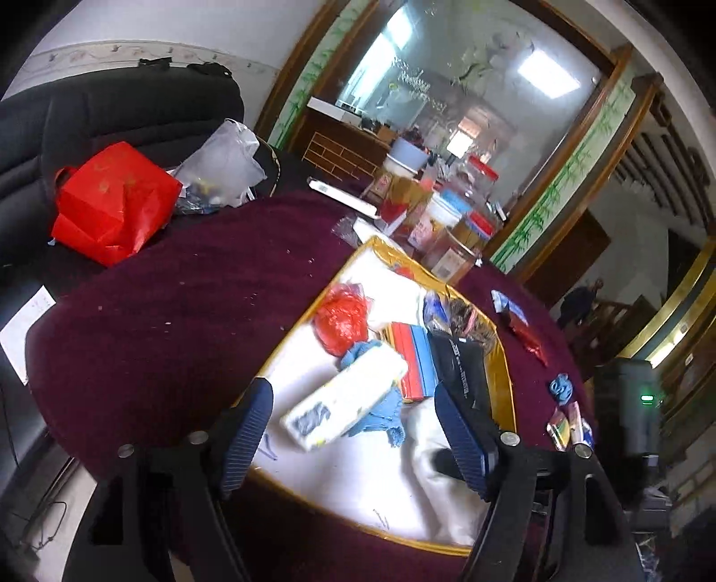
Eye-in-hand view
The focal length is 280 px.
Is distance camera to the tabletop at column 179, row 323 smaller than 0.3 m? Yes
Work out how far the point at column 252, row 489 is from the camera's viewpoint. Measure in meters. 0.124 m
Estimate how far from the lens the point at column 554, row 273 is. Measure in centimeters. 388.0 cm
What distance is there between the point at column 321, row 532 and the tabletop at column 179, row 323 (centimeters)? 17.1 cm
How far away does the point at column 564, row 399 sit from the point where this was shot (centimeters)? 40.2 cm
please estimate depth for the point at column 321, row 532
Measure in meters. 0.122 m
